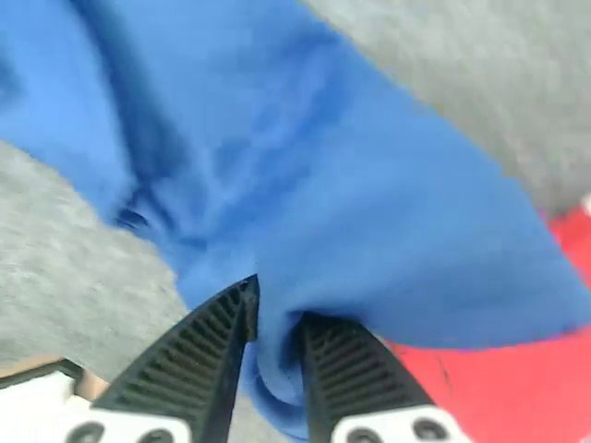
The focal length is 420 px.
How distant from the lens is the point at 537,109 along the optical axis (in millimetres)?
221

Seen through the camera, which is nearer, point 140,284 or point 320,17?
point 320,17

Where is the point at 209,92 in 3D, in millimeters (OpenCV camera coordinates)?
(-44, -60, 194)

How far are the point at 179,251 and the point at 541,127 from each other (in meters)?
0.202

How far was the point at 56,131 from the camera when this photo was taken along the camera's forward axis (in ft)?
0.635

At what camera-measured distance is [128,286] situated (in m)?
0.241

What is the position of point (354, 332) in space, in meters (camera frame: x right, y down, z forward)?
(0.013, 0.028, 0.106)

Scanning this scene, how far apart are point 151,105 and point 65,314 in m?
0.138

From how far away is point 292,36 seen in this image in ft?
0.616

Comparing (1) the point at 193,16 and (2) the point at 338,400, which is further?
(1) the point at 193,16

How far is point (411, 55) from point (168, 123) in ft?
0.405

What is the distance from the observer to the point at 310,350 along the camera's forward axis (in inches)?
3.94

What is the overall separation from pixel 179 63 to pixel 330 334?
145 mm

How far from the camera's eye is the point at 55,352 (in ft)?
0.832

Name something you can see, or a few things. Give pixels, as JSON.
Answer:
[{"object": "blue shirt", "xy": [305, 184]}]

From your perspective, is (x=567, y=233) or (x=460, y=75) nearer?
(x=460, y=75)

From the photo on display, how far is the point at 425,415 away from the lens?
76 mm

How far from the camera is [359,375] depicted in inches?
3.59
